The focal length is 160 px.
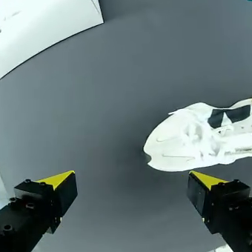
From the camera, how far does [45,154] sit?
1.140 feet

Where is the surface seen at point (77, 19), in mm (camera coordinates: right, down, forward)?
(-99, -209, 246)

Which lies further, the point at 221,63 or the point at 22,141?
the point at 22,141

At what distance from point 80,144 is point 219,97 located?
30.9cm

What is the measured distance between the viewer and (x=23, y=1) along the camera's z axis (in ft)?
0.554

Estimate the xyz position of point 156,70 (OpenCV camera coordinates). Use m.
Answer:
(0.058, -0.109, 0.287)

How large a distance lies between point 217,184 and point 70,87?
32.0 centimetres

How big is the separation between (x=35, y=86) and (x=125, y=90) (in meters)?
0.229

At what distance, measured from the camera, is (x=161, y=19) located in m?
0.271

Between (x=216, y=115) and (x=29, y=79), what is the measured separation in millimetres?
425

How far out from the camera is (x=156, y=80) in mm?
290

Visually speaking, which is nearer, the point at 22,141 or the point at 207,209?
the point at 207,209

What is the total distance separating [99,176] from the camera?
330mm

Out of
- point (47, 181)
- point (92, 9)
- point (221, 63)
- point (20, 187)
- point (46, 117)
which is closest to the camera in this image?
point (20, 187)

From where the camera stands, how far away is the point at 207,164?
21.6cm

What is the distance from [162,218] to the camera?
31.9cm

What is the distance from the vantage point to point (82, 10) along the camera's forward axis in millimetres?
226

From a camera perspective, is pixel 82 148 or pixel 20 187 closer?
pixel 20 187

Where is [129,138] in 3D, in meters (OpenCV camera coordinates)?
(0.007, 0.024, 0.310)

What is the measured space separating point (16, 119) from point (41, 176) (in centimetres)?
16.9

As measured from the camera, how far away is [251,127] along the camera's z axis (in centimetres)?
17.5

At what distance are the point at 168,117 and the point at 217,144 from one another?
11.4 cm

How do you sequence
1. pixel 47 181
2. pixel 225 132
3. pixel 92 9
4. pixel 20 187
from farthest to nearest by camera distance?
pixel 92 9
pixel 225 132
pixel 47 181
pixel 20 187
